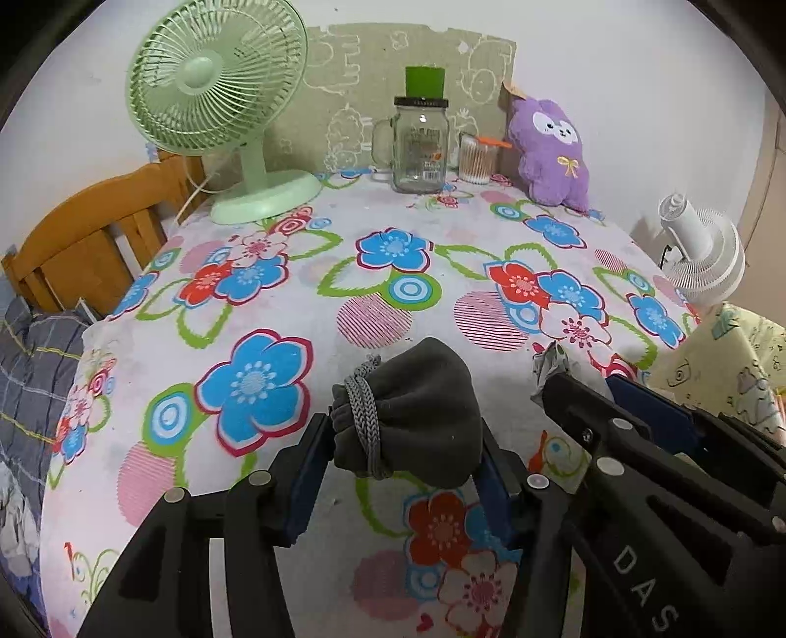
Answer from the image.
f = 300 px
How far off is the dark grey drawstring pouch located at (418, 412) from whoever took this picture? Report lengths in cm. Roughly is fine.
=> Depth: 10cm.
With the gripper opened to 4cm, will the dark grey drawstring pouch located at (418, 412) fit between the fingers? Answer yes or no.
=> no
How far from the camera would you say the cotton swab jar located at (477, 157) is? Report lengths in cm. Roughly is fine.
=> Roughly 41cm.
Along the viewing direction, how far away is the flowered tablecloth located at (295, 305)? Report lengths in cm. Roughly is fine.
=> The flowered tablecloth located at (295, 305) sits about 23cm away.
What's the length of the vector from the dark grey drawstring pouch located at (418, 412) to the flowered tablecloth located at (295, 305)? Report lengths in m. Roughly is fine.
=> About 0.17m.
